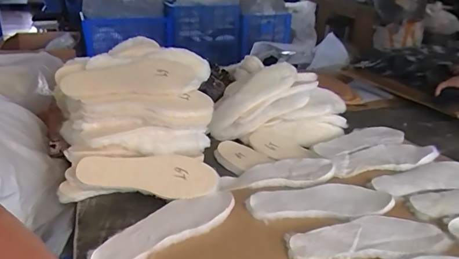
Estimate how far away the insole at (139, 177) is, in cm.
78.2
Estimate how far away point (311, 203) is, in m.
0.75
